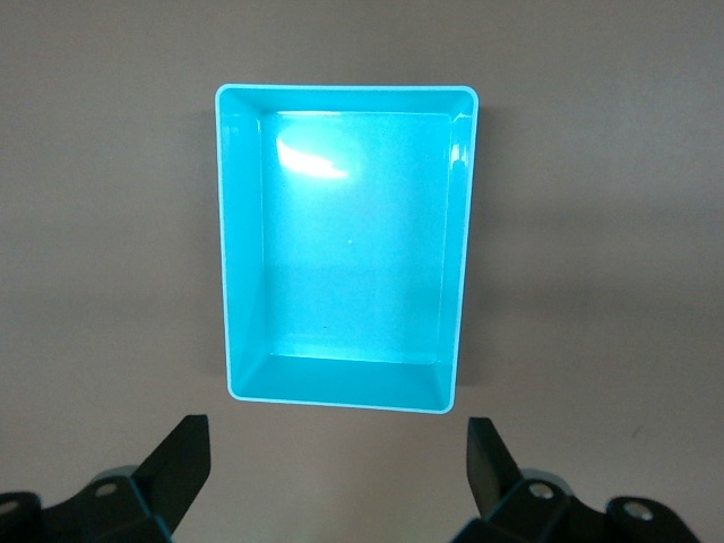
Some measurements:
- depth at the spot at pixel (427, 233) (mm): 517
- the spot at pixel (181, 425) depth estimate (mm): 142
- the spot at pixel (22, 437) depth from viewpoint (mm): 627
